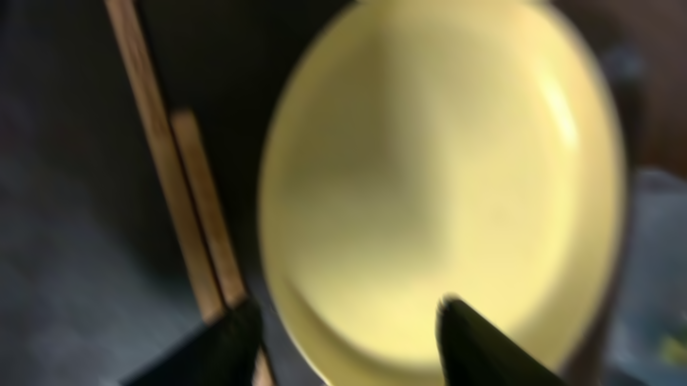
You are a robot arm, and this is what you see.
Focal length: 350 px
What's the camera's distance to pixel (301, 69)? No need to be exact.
13 cm.
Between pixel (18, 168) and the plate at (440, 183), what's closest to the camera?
Pixel (18, 168).
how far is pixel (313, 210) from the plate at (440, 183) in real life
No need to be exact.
6 cm.
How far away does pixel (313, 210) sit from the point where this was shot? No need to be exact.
13 cm.
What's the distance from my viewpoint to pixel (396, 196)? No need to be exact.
15 cm.
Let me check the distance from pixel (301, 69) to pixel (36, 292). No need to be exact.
11 cm.
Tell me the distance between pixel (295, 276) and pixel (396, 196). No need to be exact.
5 cm.
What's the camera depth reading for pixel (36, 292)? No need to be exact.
11 cm.
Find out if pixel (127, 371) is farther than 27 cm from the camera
No.
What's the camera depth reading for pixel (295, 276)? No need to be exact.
13 cm.
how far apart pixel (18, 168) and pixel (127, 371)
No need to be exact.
7 cm.
